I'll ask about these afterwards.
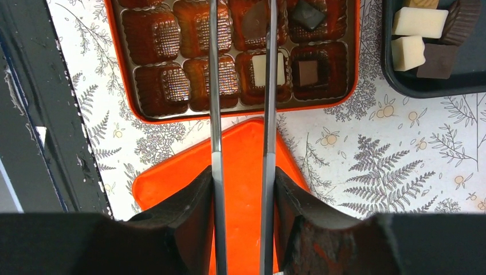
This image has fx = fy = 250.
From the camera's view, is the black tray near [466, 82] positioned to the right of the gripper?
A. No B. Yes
B
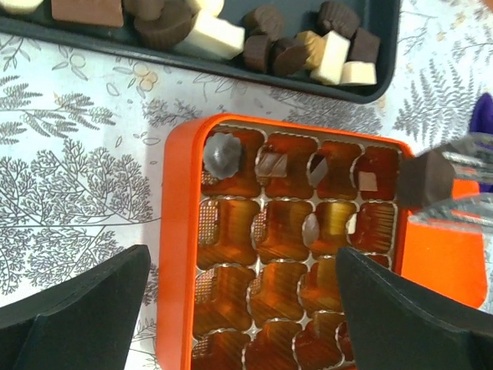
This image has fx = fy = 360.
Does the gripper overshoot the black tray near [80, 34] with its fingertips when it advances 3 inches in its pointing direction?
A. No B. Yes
A
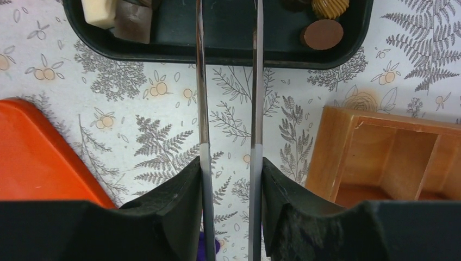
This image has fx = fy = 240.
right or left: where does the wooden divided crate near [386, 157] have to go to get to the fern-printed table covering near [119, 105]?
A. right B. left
B
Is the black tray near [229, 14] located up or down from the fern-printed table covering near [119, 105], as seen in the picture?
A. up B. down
A
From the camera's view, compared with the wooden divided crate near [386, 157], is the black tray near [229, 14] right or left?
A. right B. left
B
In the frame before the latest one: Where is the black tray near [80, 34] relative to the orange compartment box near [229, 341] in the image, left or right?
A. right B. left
B
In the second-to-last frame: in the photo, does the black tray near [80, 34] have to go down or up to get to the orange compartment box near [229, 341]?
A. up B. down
B
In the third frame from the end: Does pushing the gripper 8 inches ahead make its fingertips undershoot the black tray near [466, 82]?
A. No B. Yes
A
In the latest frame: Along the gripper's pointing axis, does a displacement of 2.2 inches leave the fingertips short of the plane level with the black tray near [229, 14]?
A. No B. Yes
B
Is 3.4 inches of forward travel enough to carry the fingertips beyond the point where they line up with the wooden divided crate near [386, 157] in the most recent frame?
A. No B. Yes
B
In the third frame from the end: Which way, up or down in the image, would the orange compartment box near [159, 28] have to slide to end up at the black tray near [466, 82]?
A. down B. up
A
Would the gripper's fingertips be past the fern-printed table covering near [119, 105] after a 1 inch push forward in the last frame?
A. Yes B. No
B
